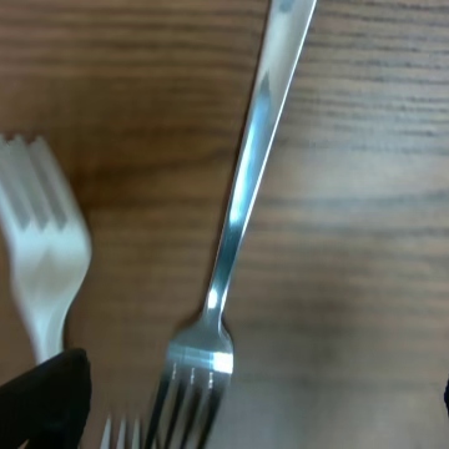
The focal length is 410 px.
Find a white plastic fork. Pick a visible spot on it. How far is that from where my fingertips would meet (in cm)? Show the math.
Where the fingertips would meet: at (267, 368), depth ≈ 9.5 cm
White plastic fork: at (15, 166), depth ≈ 13.8 cm
Forward = object depth − fingertip depth = 13.8 − 9.5 = 4.3 cm
Right of the fingertips ≈ -8.7 cm
Down from the fingertips ≈ -5.4 cm
Distance = √(forward² + right² + down²) = √(4.3² + (-8.7)² + (-5.4)²) = 11.1 cm
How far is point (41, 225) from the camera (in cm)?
14.0
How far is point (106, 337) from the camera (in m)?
0.148
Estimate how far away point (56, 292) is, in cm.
14.4
